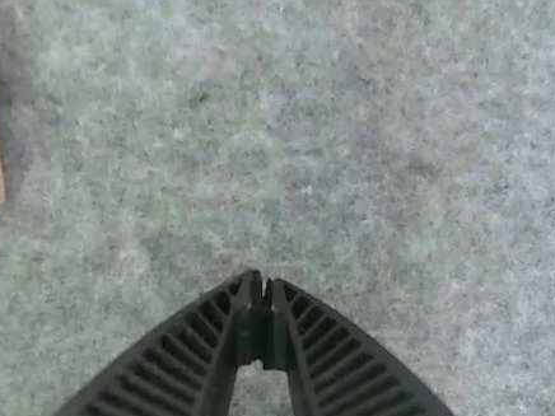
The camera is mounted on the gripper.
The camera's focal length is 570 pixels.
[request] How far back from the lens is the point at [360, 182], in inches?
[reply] Around 6.2 inches.
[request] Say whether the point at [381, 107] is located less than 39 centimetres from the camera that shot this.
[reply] yes
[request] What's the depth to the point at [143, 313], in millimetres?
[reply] It's 140 millimetres away.
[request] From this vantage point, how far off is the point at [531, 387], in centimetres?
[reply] 16.0 centimetres.
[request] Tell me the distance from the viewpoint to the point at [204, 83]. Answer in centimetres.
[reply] 15.1 centimetres.
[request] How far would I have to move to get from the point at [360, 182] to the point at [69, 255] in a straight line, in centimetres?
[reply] My estimate is 7.6 centimetres.
